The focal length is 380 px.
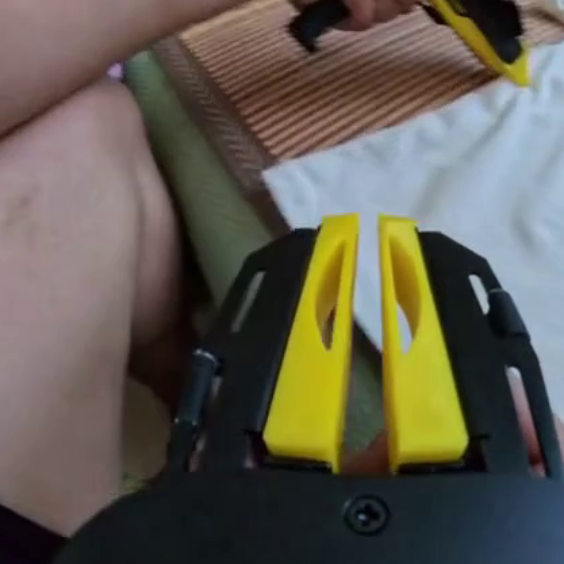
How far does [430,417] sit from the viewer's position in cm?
6.3

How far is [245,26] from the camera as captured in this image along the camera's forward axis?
1.279 feet

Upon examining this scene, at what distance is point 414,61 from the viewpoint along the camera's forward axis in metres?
0.320

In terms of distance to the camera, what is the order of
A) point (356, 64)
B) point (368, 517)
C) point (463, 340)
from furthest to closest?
point (356, 64), point (463, 340), point (368, 517)

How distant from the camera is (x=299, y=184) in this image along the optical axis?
274 millimetres

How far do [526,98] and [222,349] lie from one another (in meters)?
0.339

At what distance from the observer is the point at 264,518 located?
0.168 ft

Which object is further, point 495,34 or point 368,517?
point 495,34

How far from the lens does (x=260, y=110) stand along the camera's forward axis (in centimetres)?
32.5

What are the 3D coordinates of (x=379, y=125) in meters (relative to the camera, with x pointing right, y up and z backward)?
(0.079, 0.132, -0.293)

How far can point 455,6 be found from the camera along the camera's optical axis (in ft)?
0.706

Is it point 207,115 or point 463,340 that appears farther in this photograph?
point 207,115

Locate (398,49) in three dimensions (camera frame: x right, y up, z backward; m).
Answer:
(0.114, 0.244, -0.334)

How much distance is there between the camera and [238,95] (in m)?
0.338

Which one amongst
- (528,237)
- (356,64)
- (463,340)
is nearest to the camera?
(463,340)

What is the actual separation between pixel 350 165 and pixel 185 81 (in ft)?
0.721

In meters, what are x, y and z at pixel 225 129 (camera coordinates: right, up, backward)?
(-0.055, 0.135, -0.326)

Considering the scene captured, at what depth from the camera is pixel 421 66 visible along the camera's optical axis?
31.6cm

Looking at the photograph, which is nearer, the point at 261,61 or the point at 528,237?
the point at 528,237

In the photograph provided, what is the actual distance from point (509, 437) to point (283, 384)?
0.143ft

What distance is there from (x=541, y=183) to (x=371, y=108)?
160 millimetres

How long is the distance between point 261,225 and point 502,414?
238 millimetres
